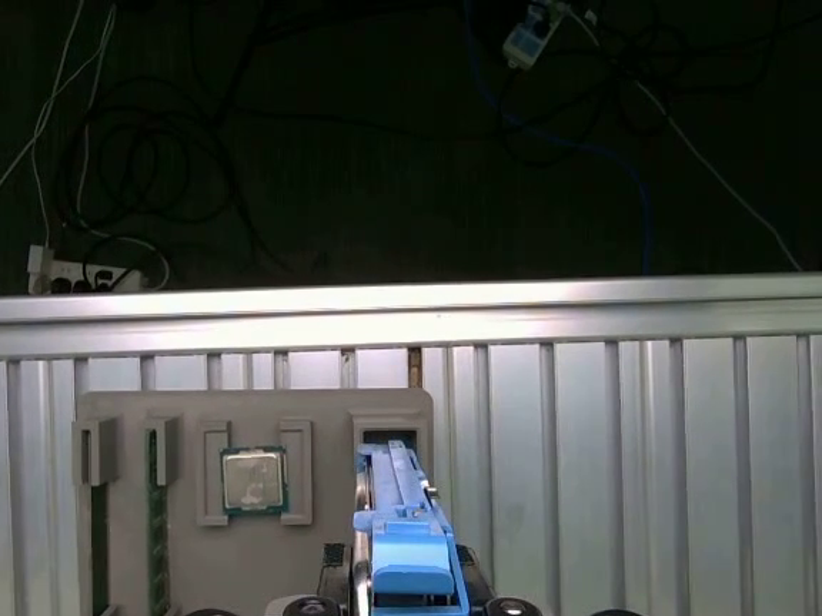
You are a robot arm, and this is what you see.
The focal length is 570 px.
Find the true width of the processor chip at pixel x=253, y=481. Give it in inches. About 1.4 inches.
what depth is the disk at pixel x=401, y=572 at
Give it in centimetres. Approximately 12.1 centimetres.
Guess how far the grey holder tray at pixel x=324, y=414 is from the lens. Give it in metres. 0.325 metres or so.
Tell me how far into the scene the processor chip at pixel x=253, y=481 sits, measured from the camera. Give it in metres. The depth is 0.314 metres.
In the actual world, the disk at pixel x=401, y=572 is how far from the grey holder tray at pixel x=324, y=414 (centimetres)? Around 20.7 centimetres, point to point.
